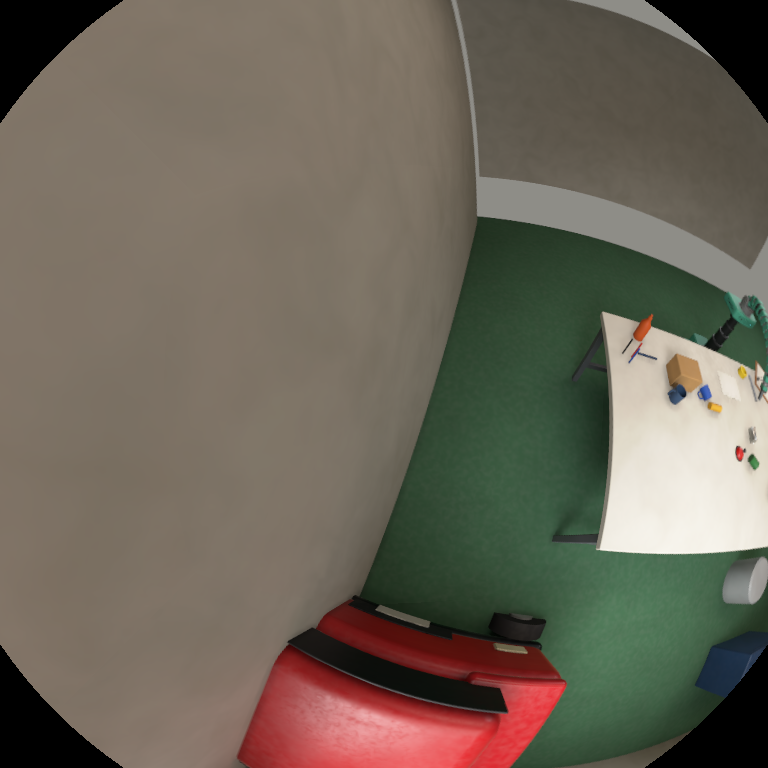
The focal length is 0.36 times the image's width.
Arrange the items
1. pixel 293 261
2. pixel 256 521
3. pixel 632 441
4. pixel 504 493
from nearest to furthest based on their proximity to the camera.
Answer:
pixel 293 261 < pixel 256 521 < pixel 632 441 < pixel 504 493

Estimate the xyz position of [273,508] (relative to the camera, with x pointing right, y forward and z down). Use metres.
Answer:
(-0.274, 0.609, 0.309)

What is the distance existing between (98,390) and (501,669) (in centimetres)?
169.5

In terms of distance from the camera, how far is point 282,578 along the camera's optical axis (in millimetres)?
676

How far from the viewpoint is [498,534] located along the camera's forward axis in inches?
63.84

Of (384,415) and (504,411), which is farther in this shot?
(504,411)

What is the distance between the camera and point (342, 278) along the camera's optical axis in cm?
70.4

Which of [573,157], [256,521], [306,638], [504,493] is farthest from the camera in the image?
[573,157]

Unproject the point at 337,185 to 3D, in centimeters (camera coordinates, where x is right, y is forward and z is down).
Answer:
(-11.5, 56.7, -49.3)

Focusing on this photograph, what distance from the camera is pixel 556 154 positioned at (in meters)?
3.265

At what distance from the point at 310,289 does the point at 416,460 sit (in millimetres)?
1682

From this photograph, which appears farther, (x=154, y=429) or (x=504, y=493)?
(x=504, y=493)

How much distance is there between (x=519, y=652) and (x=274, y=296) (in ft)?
6.411

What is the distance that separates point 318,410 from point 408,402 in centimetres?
93.9

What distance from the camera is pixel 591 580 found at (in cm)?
124.4

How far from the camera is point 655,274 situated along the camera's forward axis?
238.1cm

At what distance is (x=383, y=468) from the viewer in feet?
4.669

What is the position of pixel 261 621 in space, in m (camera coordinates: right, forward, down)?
(-0.376, 0.580, 0.729)

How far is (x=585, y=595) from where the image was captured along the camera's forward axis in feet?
3.936

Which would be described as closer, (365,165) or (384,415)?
(365,165)

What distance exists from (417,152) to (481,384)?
1.767m

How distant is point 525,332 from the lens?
7.784ft

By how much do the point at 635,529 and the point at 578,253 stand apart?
3420 mm
